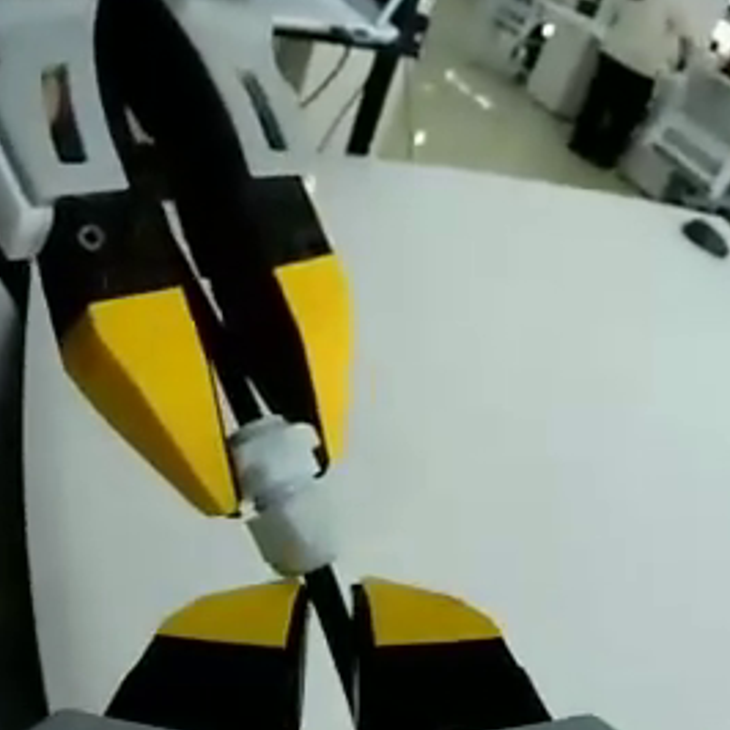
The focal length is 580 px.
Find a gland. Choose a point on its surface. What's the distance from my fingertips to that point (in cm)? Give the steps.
Where the fingertips would meet: at (326, 566), depth ≈ 12.5 cm
Gland: at (284, 473), depth ≈ 11.5 cm
Ahead = object depth - fingertip depth = 11.5 - 12.5 = -1.0 cm
Right of the fingertips ≈ -0.9 cm
Down from the fingertips ≈ -2.7 cm
Distance = √(ahead² + right² + down²) = √((-1.0)² + (-0.9)² + (-2.7)²) = 3.0 cm
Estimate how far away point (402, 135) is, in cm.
264.7
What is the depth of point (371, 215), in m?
0.557
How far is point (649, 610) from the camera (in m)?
0.292
